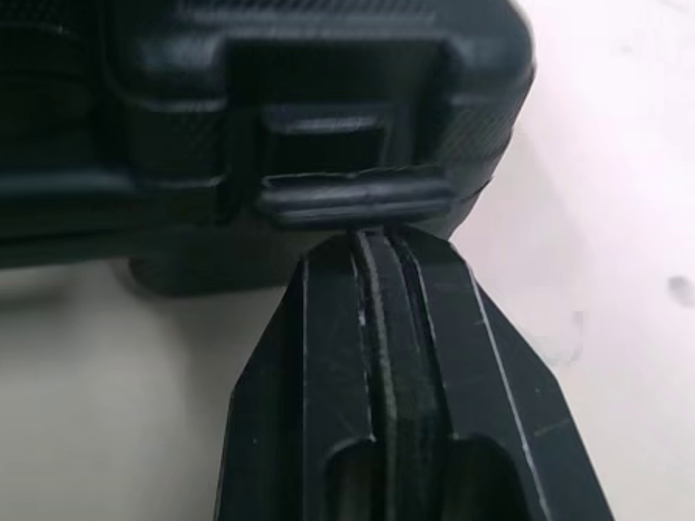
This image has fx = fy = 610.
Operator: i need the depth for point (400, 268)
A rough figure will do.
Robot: 7 cm, roughly.
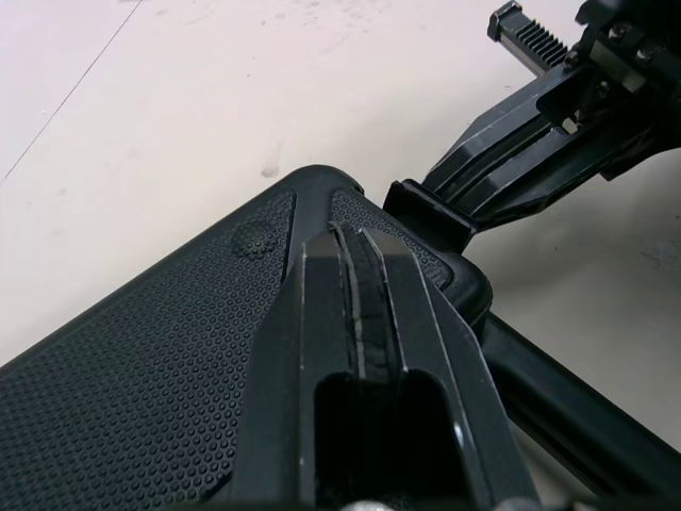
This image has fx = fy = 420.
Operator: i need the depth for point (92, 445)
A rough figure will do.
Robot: 9 cm, roughly.
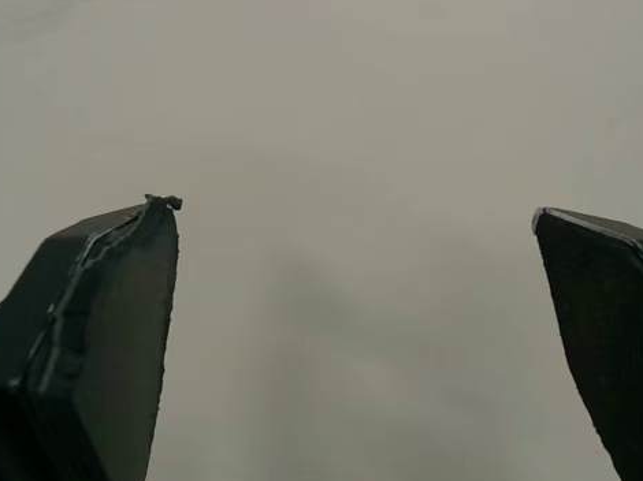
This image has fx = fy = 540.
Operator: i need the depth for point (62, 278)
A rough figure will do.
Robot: 6 cm, roughly.
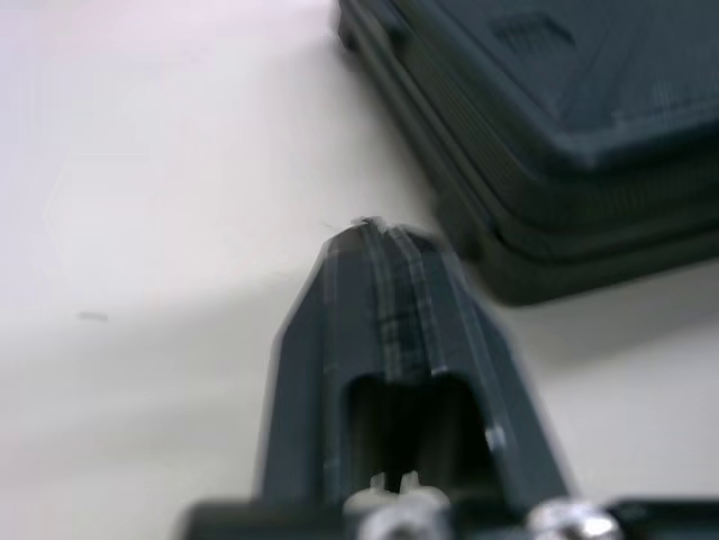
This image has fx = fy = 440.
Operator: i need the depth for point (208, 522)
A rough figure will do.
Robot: 5 cm, roughly.
